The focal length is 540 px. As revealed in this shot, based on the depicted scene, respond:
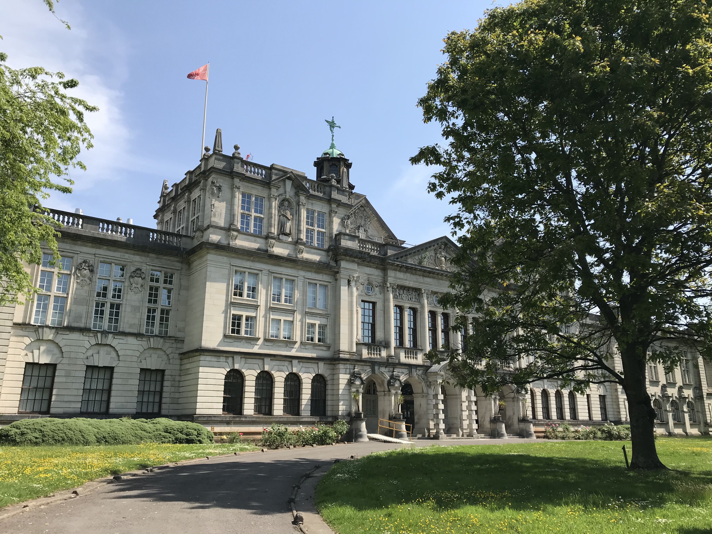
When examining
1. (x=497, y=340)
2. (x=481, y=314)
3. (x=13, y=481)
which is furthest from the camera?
(x=481, y=314)

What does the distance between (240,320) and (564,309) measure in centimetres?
2254

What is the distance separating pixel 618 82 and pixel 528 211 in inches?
186

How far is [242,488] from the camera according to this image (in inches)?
587

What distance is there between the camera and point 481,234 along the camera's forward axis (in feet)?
60.7

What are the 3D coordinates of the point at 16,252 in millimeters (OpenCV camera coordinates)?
(-15201, -660, 24094)

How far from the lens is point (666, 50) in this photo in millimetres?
16406

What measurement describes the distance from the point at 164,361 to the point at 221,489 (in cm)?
2144

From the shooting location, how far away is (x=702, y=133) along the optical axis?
15023mm

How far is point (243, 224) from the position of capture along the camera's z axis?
121ft

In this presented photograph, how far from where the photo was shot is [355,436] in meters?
34.6

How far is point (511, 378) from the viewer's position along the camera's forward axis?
61.2 feet

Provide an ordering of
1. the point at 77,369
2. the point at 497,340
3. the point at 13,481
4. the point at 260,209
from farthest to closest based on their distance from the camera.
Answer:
1. the point at 260,209
2. the point at 77,369
3. the point at 497,340
4. the point at 13,481

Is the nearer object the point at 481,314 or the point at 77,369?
the point at 77,369

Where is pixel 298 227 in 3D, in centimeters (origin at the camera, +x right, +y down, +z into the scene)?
(-411, -283, 3875)

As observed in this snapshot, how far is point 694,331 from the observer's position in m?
15.1

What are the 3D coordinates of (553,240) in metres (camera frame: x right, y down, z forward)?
(6.24, -0.83, 17.00)

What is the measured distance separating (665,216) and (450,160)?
26.1 feet

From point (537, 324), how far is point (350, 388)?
2047cm

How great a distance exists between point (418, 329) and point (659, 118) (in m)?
28.0

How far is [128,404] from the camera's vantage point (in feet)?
106

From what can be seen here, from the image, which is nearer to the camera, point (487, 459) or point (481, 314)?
point (487, 459)

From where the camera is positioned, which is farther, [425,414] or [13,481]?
[425,414]
